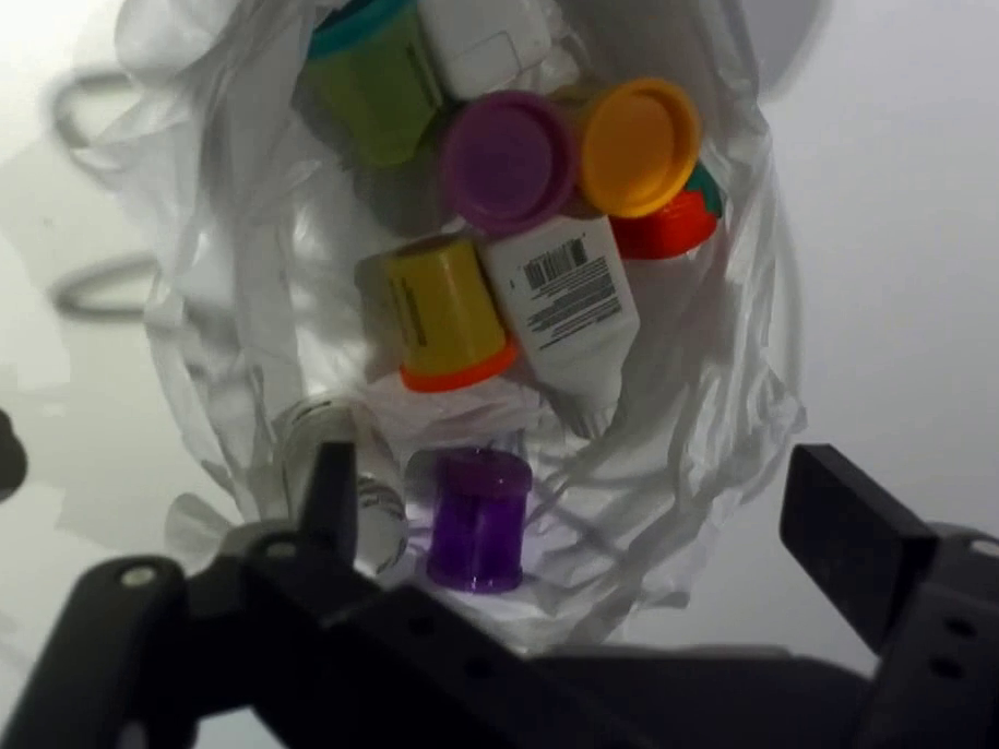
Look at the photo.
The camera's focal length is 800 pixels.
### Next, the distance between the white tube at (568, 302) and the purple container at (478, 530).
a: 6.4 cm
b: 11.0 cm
b

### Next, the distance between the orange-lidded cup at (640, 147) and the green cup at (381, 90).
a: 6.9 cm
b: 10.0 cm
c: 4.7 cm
b

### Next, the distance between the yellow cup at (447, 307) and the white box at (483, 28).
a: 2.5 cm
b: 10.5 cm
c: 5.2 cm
b

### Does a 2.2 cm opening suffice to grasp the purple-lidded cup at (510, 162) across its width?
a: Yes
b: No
b

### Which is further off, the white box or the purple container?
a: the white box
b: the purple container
b

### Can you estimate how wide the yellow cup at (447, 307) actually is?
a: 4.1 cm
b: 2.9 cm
a

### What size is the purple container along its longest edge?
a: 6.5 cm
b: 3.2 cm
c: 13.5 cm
a

